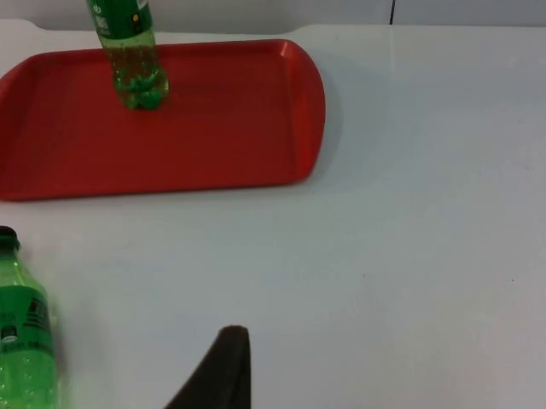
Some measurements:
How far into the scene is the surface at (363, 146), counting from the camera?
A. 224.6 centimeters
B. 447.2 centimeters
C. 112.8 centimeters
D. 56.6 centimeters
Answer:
D
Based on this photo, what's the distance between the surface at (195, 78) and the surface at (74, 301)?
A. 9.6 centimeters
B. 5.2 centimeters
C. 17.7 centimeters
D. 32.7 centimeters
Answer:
D
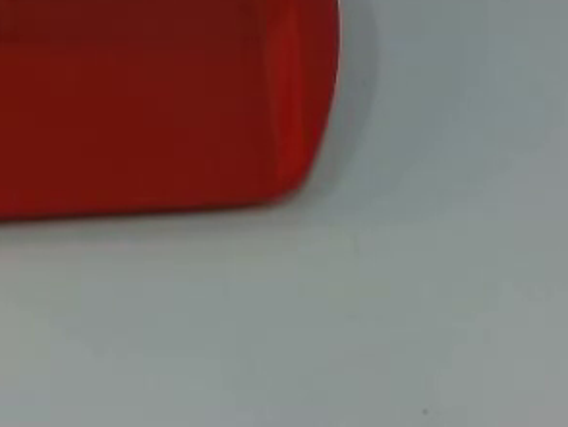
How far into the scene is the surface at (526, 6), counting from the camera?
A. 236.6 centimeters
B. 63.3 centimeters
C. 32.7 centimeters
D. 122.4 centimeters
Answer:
B
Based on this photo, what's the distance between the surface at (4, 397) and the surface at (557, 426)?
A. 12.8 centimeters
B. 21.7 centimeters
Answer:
B
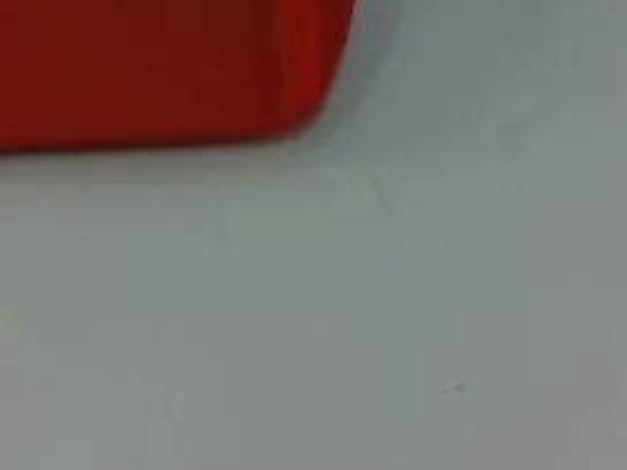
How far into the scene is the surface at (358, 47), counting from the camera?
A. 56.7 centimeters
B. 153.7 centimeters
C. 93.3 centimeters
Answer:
A
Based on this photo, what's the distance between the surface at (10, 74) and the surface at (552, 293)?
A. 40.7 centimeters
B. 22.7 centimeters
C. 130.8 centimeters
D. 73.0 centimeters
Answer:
B
